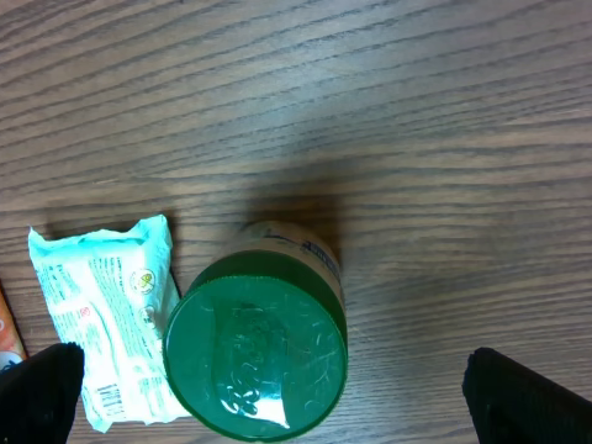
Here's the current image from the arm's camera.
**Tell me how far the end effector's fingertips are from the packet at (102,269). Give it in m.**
0.135 m.

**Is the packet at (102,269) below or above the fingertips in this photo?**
Above.

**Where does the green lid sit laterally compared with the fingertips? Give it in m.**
Left 0.006 m.

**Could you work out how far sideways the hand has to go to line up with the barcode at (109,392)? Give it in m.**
Left 0.096 m.

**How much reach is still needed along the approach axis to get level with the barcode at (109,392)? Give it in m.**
0.092 m.

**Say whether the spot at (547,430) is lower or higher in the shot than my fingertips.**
Lower.

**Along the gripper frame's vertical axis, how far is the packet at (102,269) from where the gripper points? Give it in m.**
Down 0.034 m.

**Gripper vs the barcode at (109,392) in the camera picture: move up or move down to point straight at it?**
Down.

